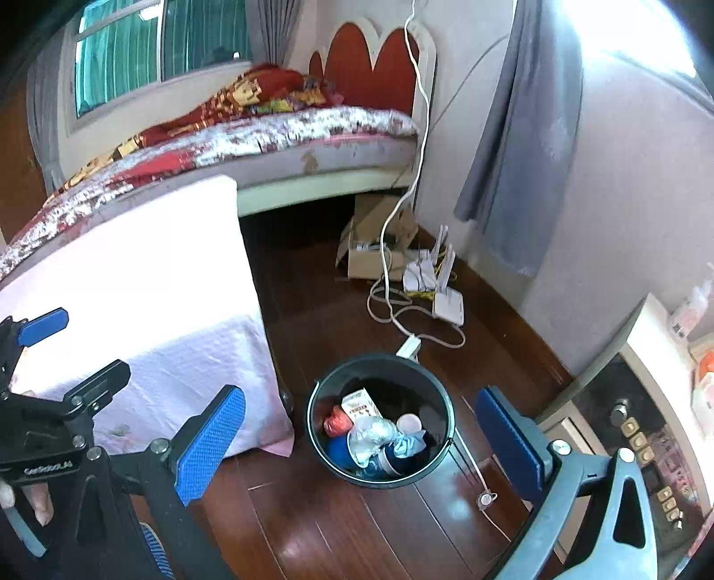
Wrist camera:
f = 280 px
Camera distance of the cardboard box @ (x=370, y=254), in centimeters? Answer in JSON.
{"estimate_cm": 94.2}

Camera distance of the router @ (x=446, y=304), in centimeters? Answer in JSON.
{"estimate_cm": 88.1}

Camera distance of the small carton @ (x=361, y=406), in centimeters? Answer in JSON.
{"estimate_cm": 51.1}

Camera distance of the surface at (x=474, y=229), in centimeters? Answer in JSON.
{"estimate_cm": 89.2}

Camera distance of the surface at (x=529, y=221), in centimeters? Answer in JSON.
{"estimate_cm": 51.1}

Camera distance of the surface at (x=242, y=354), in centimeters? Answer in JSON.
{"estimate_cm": 34.5}

